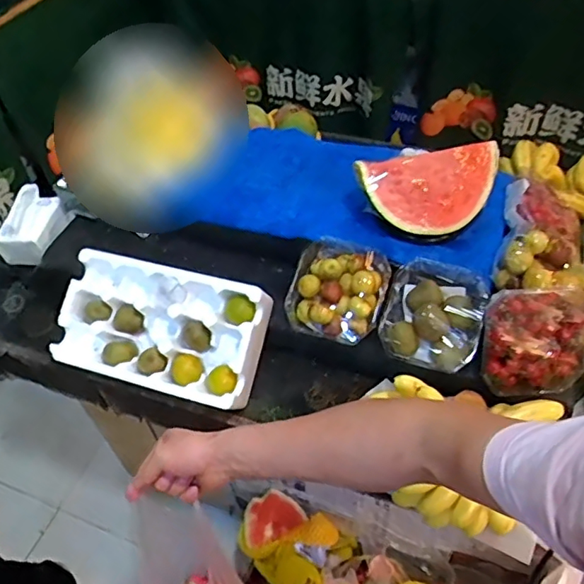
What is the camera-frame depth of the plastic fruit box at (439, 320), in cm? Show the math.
Edge pixels: (446, 264), (420, 367)
Real size parallel to the image plane ≈ 15.8 cm
Apparent size = √((446 − 420)² + (367 − 264)²) = 106 px
Focal length ≈ 550 px
Distance from the camera = focal length × real size ÷ apparent size = 550 × 15.8 ÷ 106 = 82.0 cm
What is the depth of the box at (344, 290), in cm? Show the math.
Edge pixels: (353, 244), (323, 338)
Real size parallel to the image plane ≈ 15.4 cm
Apparent size = √((353 − 323)² + (338 − 244)²) = 99 px
Distance from the camera = focal length × real size ÷ apparent size = 550 × 15.4 ÷ 99 = 85.6 cm
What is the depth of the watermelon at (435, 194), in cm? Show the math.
Edge pixels: (357, 177), (499, 155)
Real size parallel to the image plane ≈ 22.0 cm
Apparent size = √((499 − 357)² + (177 − 155)²) = 144 px
Distance from the camera = focal length × real size ÷ apparent size = 550 × 22.0 ÷ 144 = 84.0 cm
